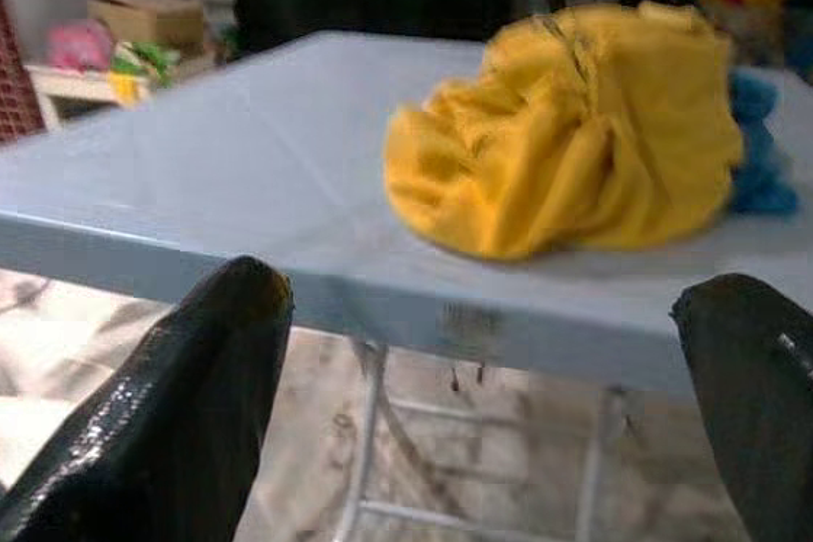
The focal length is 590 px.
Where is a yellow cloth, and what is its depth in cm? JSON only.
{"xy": [595, 137], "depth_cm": 31.6}
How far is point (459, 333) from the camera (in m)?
0.294
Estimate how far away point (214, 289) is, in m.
0.083
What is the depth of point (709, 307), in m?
0.090
